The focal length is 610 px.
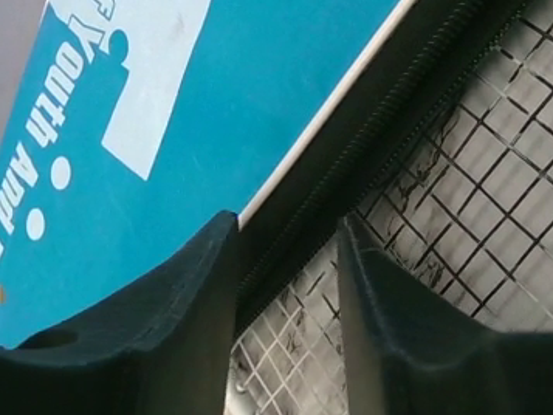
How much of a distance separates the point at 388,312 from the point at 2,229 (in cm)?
20.4

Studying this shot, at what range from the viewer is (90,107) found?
213mm

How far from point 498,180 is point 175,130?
95mm

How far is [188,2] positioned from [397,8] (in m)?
0.08

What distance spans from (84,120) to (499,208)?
14.5 cm

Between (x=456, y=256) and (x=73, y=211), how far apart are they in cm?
13.7

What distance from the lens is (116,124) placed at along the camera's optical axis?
20.3cm

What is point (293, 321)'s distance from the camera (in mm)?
181

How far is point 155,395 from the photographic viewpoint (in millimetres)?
68

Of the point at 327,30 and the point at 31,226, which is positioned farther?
the point at 31,226

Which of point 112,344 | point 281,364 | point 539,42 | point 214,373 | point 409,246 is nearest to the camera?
point 112,344

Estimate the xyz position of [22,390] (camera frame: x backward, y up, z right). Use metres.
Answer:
(-0.045, -0.013, -0.018)

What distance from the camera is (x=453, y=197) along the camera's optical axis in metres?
0.14

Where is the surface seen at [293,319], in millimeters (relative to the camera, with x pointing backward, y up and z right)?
(-181, -33, 5)

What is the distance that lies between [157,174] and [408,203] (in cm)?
7.9

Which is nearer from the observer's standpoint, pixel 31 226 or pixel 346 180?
pixel 346 180

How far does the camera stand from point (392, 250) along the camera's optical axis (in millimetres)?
156

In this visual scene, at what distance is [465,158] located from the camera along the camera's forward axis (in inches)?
5.59

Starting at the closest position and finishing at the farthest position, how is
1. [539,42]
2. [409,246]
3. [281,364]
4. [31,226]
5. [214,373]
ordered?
[214,373]
[539,42]
[409,246]
[281,364]
[31,226]

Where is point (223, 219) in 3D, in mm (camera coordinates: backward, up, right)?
(-144, -2, -12)

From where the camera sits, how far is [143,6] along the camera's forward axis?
191 mm

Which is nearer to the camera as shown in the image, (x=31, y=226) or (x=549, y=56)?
(x=549, y=56)

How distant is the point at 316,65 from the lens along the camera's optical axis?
0.14m
